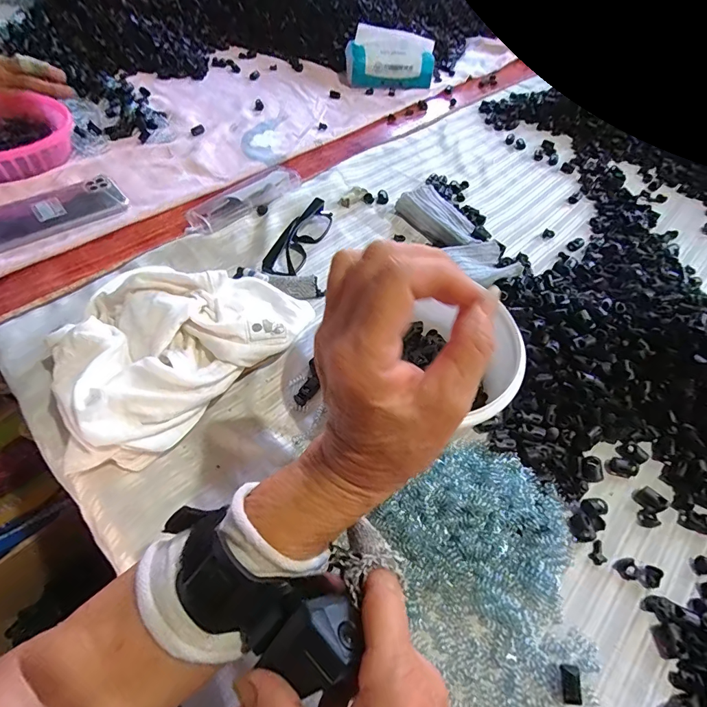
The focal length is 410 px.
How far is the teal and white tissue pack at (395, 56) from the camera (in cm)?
78.2
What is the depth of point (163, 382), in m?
0.34
